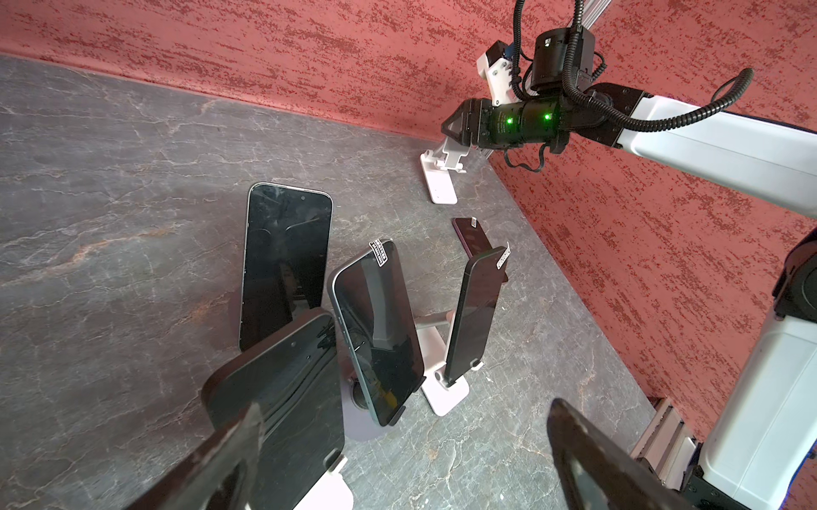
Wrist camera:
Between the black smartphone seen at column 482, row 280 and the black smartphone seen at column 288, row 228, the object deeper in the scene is the black smartphone seen at column 482, row 280.
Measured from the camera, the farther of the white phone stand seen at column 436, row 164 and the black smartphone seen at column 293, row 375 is the white phone stand.
